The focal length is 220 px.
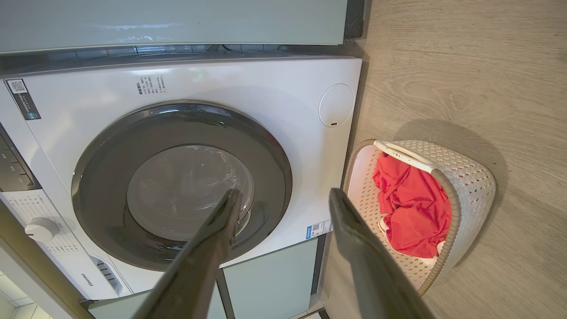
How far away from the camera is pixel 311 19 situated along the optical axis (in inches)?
18.49

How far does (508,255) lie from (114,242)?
761 millimetres

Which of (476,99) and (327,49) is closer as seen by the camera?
(476,99)

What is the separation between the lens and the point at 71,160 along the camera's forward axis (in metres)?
0.410

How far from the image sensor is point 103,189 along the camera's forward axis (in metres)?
0.430

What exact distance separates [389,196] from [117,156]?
0.550 m

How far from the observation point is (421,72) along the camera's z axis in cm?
43.6

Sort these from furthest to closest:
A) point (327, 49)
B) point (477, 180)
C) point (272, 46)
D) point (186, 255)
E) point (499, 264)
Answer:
point (327, 49) > point (272, 46) > point (499, 264) > point (477, 180) > point (186, 255)

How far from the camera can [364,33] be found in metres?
0.558

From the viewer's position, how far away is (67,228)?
0.464 m

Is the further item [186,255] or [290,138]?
[290,138]

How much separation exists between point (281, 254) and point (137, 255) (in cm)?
45.6

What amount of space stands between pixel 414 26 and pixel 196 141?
1.667 feet

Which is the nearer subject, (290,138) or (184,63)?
(184,63)

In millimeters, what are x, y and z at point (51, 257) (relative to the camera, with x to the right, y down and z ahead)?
(-542, 234, 483)

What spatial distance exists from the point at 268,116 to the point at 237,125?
0.087m

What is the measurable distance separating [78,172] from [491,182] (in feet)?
2.338

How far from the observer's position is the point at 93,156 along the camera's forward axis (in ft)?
1.280

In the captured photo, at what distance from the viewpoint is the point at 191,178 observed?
1.769ft

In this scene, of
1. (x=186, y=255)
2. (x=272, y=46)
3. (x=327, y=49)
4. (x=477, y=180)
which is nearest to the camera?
(x=186, y=255)

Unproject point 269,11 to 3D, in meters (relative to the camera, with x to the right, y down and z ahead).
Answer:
(-0.025, -0.296, 0.435)

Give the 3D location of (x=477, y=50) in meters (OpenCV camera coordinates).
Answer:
(0.317, -0.174, 0.339)

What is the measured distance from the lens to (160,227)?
1.828ft
